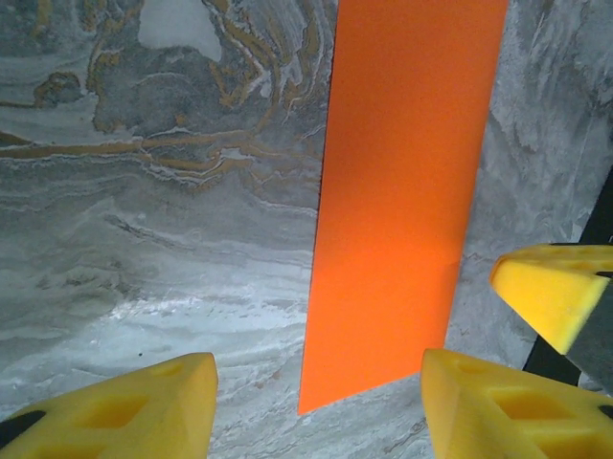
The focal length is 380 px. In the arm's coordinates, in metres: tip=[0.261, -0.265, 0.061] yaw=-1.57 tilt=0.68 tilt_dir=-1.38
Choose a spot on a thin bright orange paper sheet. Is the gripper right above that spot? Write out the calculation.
Thin bright orange paper sheet: at (414, 71)
Going straight down, the gripper lands at: (230, 297)
Error right in the image ≈ 0.085 m
Error up in the image ≈ 0.075 m
Image right, in the arm's axes = (cos(yaw), sin(yaw)) = (cos(-1.57), sin(-1.57)) = (0.001, -1.000)
Image up, in the arm's axes = (-sin(yaw), cos(yaw)) = (1.000, 0.001)
Move = error right × image right + error up × image up = 0.085 × (0.001, -1.000) + 0.075 × (1.000, 0.001) = (0.075, -0.085) m
Target = tip + move = (0.261, -0.265) + (0.075, -0.085) = (0.336, -0.350) m
Distance to move = √(0.075² + (-0.085)²) = 0.113 m
Lined up (within 0.02 m)? 0.113 ≥ 0.02, so no
